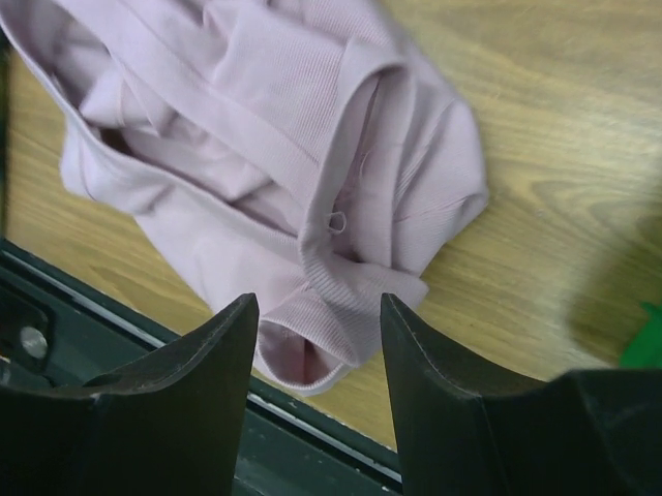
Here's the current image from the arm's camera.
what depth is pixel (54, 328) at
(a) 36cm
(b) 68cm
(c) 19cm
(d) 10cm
(a)
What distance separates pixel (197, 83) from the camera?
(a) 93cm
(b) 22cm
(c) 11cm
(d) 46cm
(b)
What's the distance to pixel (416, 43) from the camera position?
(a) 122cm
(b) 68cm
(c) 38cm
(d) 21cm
(d)
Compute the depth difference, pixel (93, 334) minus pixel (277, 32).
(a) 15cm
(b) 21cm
(a)
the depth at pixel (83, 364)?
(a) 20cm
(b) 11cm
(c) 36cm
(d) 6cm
(c)
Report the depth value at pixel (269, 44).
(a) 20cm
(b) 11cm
(a)
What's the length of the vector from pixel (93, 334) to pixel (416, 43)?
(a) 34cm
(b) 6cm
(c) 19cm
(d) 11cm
(a)
